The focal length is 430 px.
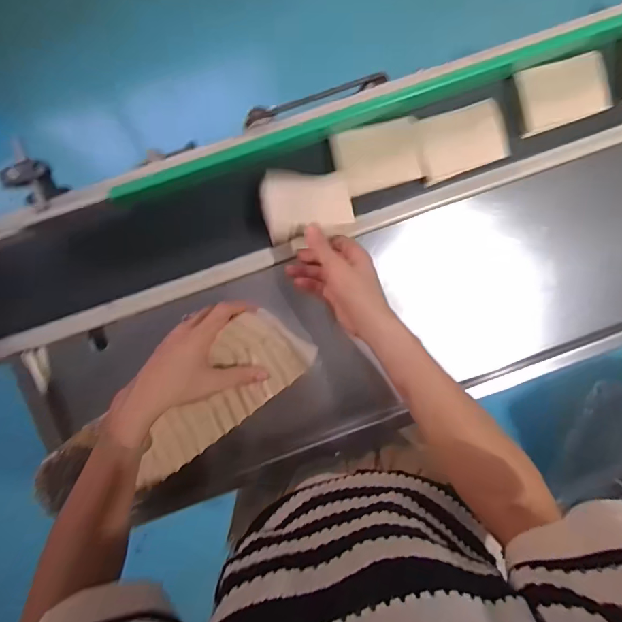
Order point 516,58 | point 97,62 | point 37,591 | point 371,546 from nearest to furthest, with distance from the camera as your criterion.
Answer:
point 371,546 < point 37,591 < point 516,58 < point 97,62

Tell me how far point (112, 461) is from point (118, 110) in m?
0.911

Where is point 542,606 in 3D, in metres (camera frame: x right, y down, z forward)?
(0.140, 0.179, 0.258)

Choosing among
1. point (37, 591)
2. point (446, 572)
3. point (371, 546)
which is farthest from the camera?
point (37, 591)

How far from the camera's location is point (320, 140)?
0.513 m

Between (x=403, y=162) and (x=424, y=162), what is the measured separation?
0.025 meters

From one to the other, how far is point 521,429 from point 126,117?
1.403 m

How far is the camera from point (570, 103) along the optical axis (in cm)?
52.2

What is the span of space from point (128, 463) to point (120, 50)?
86.0cm

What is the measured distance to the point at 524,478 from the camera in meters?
0.368

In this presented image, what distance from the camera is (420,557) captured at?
276 mm

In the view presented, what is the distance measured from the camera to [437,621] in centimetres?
23.8

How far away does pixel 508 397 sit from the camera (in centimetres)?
128.2

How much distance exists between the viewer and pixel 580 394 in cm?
137.9

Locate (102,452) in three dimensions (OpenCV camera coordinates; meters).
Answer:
(-0.189, 0.128, 0.386)

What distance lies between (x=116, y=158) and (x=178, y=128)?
184 millimetres

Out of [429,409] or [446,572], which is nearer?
[446,572]

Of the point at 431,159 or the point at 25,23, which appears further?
the point at 25,23

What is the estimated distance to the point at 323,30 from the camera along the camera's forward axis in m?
0.985

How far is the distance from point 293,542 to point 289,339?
21.1 centimetres

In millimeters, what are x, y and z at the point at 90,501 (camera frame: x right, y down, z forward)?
(-193, 167, 375)

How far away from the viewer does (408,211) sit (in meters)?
0.559

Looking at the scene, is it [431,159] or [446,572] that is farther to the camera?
[431,159]
